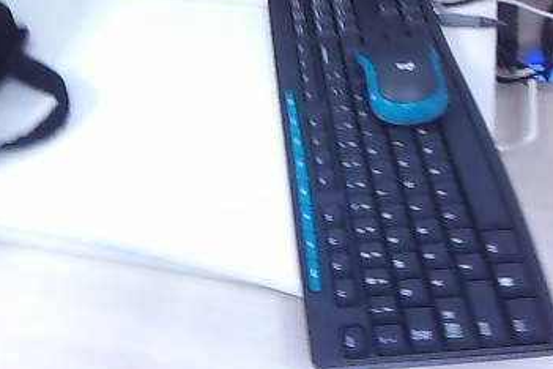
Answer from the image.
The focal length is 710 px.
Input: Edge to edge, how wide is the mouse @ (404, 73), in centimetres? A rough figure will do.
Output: Around 6 centimetres across.
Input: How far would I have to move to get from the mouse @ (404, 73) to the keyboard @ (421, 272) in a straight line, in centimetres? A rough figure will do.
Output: My estimate is 14 centimetres.
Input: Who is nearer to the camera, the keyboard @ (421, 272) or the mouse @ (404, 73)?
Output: The keyboard sits closer.
